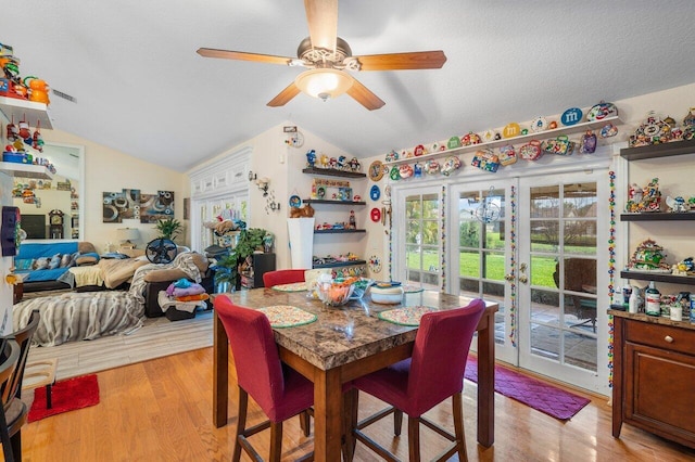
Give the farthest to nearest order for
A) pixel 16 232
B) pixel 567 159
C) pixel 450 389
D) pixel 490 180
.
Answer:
pixel 490 180, pixel 567 159, pixel 16 232, pixel 450 389

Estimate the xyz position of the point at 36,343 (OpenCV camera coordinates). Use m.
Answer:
(-3.29, 1.19, 3.54)

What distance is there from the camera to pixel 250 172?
15.7 feet

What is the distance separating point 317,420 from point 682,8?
2663 mm

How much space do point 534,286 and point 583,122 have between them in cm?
142

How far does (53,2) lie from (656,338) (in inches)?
193

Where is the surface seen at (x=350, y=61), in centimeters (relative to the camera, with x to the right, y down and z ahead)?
(1, -94, 185)

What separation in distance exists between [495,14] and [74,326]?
15.9 feet

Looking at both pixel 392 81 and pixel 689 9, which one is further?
pixel 392 81

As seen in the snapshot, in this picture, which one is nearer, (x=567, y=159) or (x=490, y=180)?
(x=567, y=159)

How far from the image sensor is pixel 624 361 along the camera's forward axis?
2121mm

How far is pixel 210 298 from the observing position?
471 cm

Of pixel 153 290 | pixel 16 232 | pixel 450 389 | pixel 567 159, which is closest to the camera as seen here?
pixel 450 389

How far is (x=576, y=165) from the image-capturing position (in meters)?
2.71

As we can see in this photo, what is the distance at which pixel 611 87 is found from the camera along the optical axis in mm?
2336

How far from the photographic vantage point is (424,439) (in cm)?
209

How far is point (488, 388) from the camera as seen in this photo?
6.49 feet

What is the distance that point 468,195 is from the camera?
137 inches

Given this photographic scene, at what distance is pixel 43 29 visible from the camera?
3045 millimetres

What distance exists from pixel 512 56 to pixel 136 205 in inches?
303

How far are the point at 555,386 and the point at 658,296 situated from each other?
1172mm

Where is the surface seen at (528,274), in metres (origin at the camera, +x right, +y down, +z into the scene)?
(1.65, 0.40, 3.06)

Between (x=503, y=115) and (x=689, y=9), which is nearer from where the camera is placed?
(x=689, y=9)
